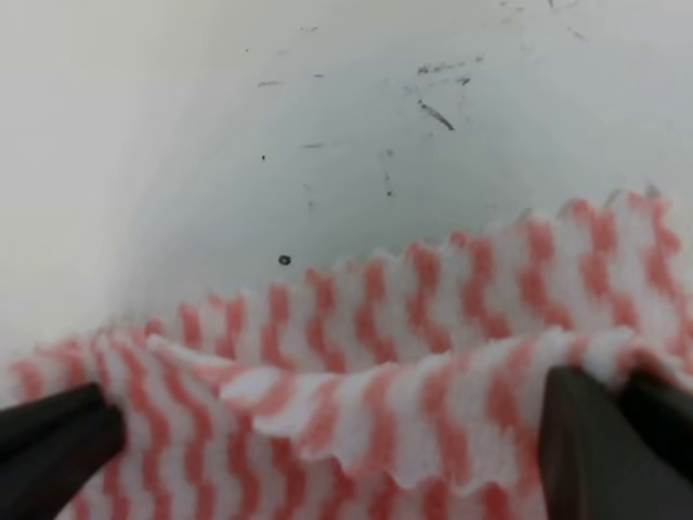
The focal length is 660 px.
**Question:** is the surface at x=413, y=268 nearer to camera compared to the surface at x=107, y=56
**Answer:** Yes.

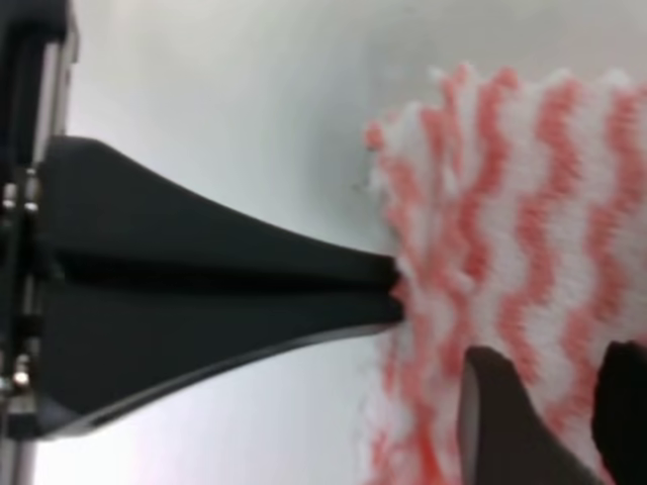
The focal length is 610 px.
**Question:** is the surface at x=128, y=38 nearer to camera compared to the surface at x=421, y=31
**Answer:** No.

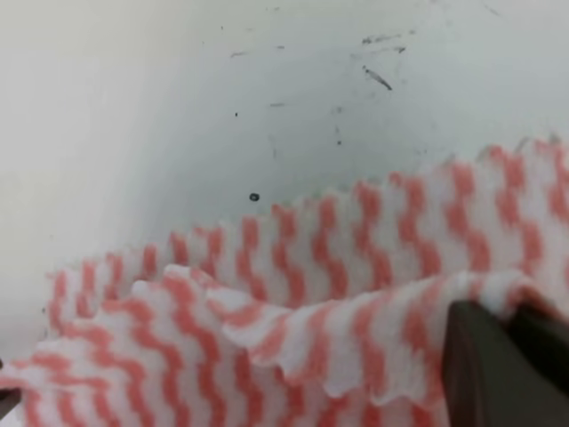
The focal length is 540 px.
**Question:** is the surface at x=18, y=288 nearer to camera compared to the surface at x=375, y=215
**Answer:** No.

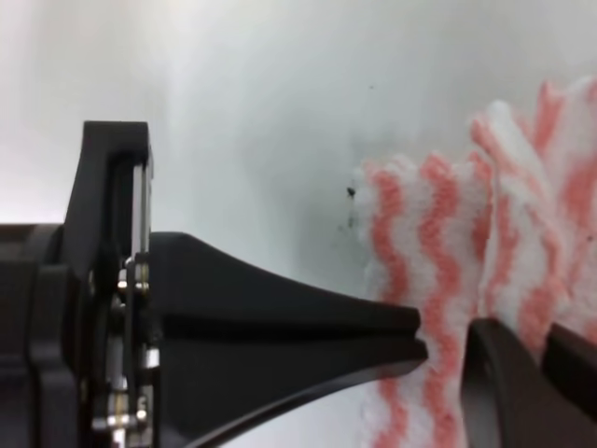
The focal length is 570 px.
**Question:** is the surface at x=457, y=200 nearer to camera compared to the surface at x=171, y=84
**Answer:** Yes.

